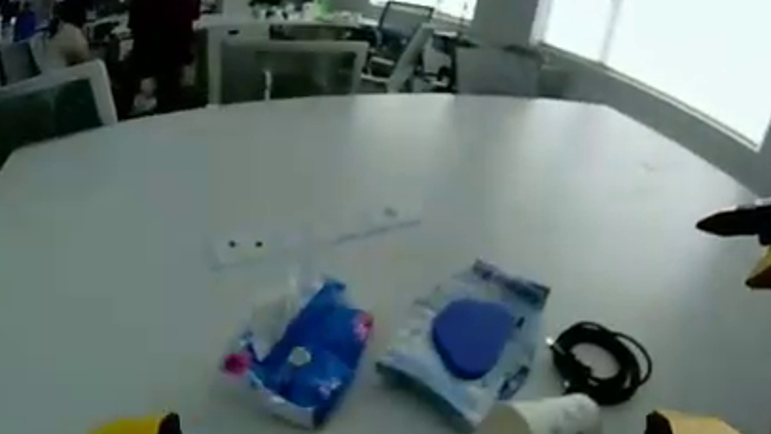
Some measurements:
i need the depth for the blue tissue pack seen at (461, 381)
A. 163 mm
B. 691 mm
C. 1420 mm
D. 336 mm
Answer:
D. 336 mm
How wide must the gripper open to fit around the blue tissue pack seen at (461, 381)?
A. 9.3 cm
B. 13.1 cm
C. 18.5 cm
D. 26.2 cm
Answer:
B. 13.1 cm
